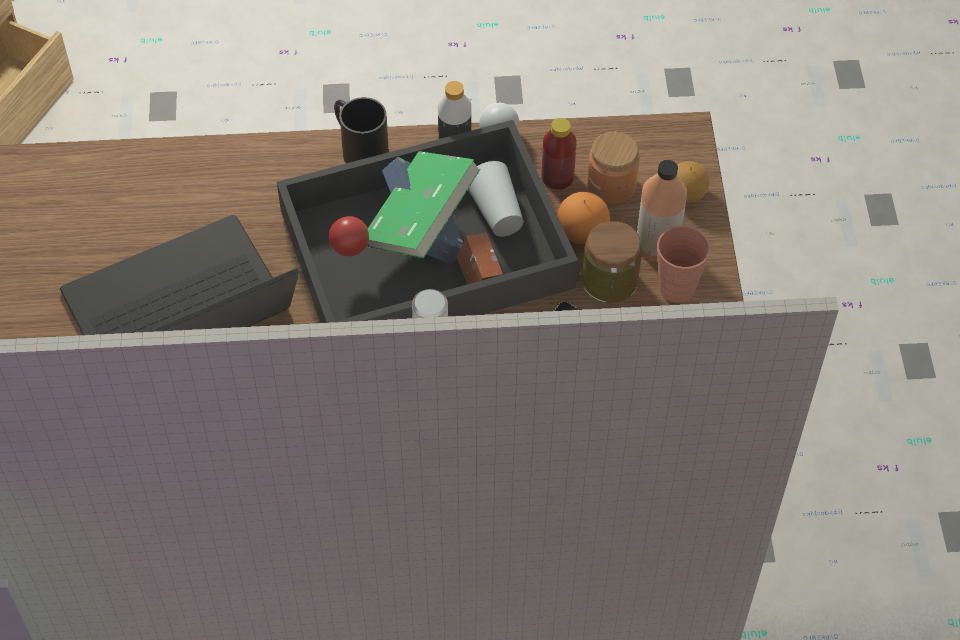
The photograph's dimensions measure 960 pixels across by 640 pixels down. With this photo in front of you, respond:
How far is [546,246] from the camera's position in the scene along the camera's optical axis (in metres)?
2.890

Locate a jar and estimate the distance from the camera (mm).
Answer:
(613, 167), 2864 mm

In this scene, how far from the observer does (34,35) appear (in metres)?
3.969

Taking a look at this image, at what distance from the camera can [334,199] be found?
293.7 centimetres

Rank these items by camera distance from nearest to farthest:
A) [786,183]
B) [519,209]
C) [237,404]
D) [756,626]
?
[237,404]
[519,209]
[756,626]
[786,183]

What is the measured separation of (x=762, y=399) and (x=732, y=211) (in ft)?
4.864

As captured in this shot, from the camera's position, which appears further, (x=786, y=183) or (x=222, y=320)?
(x=786, y=183)

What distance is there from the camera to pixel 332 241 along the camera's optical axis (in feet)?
9.128

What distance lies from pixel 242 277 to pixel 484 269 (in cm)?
38.7

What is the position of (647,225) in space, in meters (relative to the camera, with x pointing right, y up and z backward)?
(0.261, 0.148, -2.813)

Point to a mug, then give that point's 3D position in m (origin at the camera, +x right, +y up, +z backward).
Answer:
[362,128], at (-0.195, 0.319, -2.997)

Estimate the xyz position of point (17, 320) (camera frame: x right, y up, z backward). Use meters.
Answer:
(-0.721, -0.001, -2.810)

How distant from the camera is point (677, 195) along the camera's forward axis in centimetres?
275.9

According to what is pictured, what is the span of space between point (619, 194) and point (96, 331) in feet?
2.815

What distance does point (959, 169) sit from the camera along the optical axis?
3.924 m

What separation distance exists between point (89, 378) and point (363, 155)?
2.653 feet

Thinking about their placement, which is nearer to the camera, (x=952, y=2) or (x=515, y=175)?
(x=515, y=175)

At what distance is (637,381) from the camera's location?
7.758ft

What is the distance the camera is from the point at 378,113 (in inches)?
116.28
